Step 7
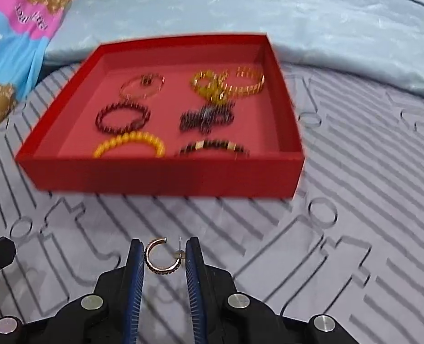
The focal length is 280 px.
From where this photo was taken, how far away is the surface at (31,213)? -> Maybe 22.6 centimetres.
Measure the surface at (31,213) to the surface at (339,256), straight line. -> Somewhere around 27.2 centimetres.
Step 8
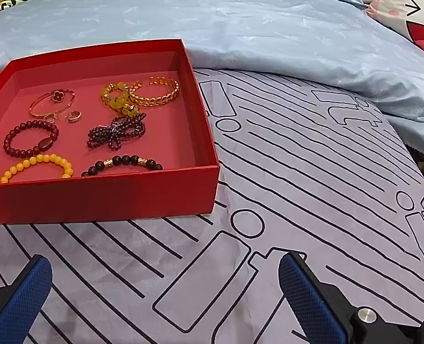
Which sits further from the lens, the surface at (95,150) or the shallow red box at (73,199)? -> Probably the surface at (95,150).
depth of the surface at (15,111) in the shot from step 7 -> It's 34.7 centimetres away.
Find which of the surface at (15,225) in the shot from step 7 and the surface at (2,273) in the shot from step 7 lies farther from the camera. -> Looks like the surface at (15,225) in the shot from step 7.
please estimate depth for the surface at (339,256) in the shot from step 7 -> I'd say 19.2 centimetres.
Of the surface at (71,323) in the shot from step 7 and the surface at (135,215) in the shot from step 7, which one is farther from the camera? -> It's the surface at (135,215) in the shot from step 7.
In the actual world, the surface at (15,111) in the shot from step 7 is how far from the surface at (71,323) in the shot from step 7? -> Just about 41.0 centimetres.
